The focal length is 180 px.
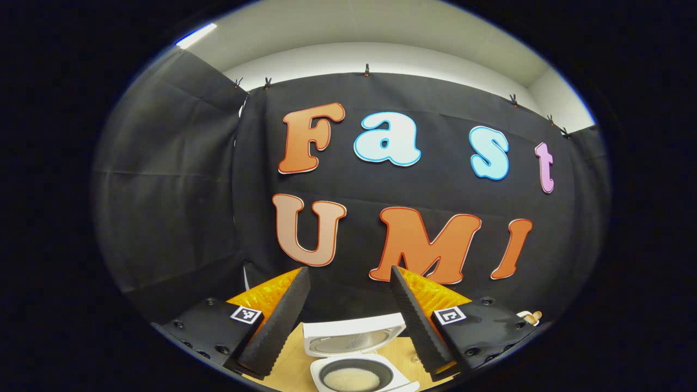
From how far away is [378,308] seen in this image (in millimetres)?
565

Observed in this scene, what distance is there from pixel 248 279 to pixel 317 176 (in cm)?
74.4

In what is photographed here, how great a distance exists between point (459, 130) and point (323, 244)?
2.292ft

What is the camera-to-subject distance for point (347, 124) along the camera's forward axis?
0.596m

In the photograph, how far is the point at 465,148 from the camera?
0.488 meters

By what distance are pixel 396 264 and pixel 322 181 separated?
16.68 inches

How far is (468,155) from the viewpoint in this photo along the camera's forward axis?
486 millimetres

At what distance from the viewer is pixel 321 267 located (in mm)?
630

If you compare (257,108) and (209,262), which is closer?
(209,262)

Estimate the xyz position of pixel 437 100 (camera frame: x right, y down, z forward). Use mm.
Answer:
(345, -428, 509)

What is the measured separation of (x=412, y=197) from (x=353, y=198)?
0.195m

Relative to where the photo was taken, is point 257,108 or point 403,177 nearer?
point 403,177

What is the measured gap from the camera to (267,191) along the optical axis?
71.4cm

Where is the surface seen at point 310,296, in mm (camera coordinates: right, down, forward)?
(-169, 502, 654)

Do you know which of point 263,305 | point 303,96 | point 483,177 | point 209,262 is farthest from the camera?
point 303,96

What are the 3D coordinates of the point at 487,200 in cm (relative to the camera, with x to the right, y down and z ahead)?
(48.4, 0.8, 46.4)

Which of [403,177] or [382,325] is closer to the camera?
[382,325]

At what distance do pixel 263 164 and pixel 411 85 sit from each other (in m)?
0.759

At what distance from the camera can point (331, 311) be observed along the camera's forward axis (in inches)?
24.66

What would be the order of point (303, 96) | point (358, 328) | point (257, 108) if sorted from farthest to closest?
1. point (257, 108)
2. point (303, 96)
3. point (358, 328)

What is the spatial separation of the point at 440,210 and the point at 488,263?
33.0 centimetres

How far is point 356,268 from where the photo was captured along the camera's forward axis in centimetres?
58.7

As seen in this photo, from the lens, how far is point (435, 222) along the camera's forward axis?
1.686 ft
